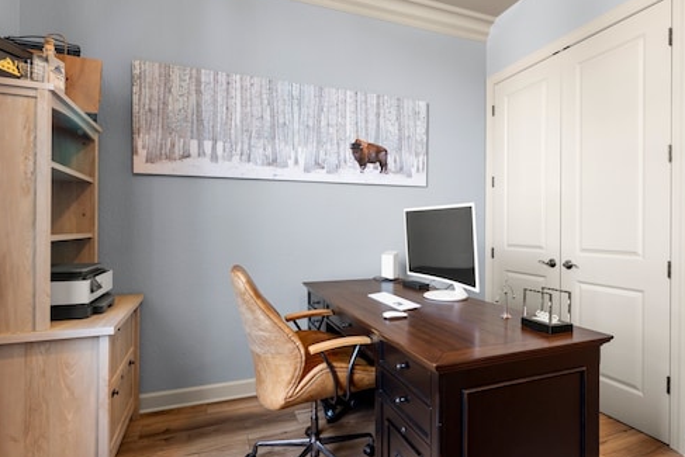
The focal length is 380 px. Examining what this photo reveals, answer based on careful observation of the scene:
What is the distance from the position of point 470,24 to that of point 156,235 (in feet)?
9.32

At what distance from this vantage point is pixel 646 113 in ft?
6.44

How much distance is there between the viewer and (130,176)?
237cm

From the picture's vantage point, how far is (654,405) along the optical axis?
191 cm

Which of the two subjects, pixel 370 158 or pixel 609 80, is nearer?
pixel 609 80

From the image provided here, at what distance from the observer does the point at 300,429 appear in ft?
6.93

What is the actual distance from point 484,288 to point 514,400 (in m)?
2.09

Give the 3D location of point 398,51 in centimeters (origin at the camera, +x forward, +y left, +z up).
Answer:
(290, -45, 135)

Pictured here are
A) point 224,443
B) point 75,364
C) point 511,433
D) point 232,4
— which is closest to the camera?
point 511,433

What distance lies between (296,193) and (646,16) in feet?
7.44

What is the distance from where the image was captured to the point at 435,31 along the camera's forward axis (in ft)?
9.81

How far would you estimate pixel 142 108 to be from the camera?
7.75 feet

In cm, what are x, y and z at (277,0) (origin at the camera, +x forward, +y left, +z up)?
(263, 42, 154)

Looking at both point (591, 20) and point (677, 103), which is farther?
point (591, 20)

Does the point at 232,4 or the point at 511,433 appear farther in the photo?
the point at 232,4

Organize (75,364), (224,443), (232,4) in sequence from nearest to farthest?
(75,364) → (224,443) → (232,4)

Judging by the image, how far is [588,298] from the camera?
2269 millimetres

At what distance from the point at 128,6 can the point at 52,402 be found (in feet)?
7.16

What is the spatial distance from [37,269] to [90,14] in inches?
64.5

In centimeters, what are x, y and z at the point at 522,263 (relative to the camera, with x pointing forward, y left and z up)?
(279, -139, -27)

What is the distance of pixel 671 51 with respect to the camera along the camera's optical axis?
1.84 metres

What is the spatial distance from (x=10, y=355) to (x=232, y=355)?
3.94ft

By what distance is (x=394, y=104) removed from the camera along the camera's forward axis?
9.33ft
